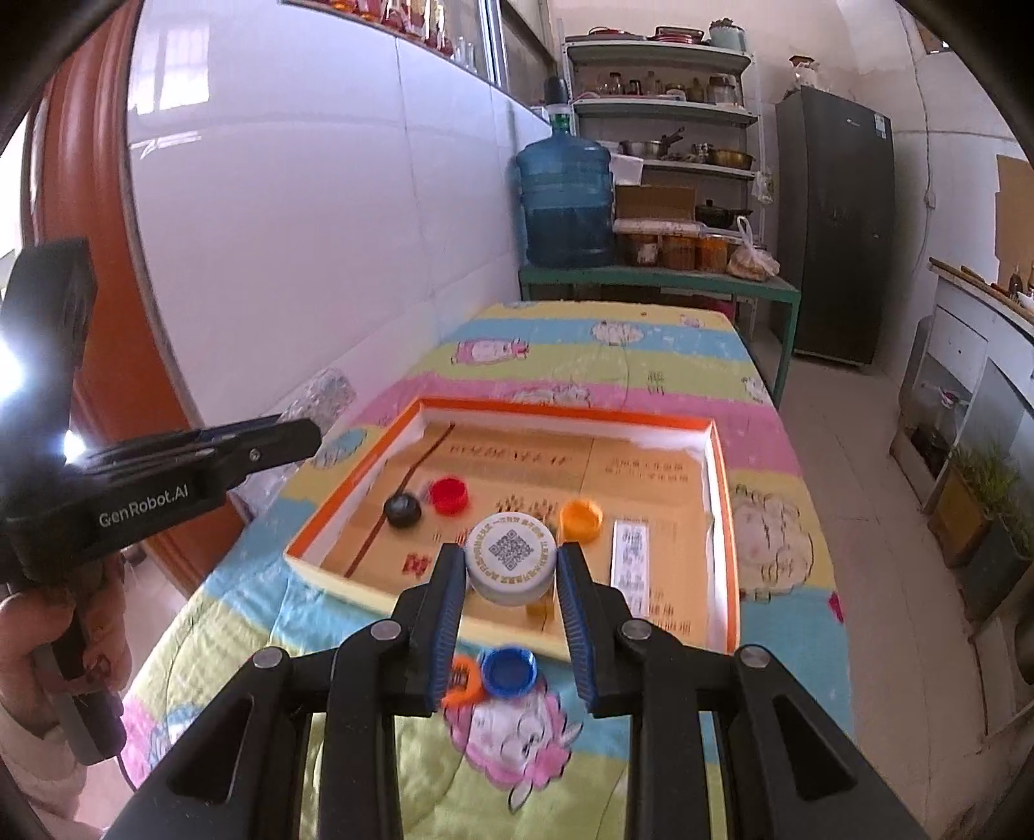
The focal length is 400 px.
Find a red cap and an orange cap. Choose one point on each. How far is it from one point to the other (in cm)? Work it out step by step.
Red cap: pixel (448, 494), depth ≈ 31.9 cm
Orange cap: pixel (580, 517), depth ≈ 28.5 cm
Difference across the image ≈ 10.2 cm
Depth difference = 31.9 − 28.5 = 3.4 cm
Straight-line distance = √(difference across the image² + depth difference²) = √(10.2² + 3.4²) = 10.8 cm
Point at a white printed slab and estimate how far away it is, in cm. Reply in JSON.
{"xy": [637, 562], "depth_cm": 24.3}
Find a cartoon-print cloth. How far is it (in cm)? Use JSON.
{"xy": [581, 349], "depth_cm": 56.0}
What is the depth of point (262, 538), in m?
0.30
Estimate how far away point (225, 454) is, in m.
0.11
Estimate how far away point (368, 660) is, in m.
0.07
